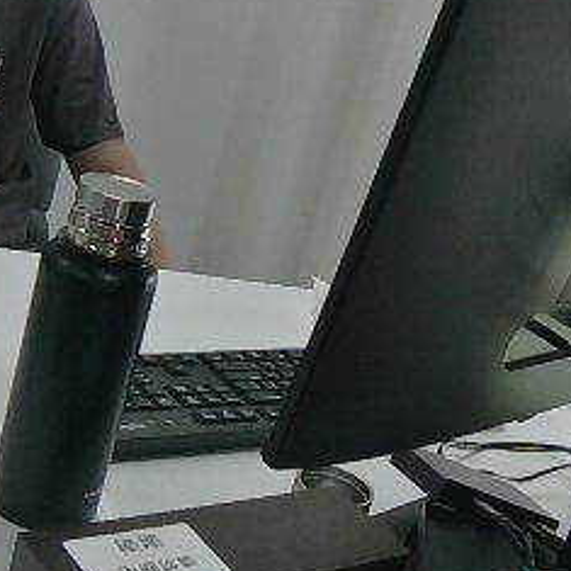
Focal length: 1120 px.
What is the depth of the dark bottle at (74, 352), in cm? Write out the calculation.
Actual size ≈ 6.6 cm
Endpoints: (22, 340), (131, 365)
Size in the image = √((131 − 22)² + (365 − 340)²) = 112 px
Distance = focal length × actual size / size in the image = 1120 × 6.6 / 112 = 66.0 cm
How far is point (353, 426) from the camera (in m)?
0.63
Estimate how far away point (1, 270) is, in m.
1.08
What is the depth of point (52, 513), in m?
0.72
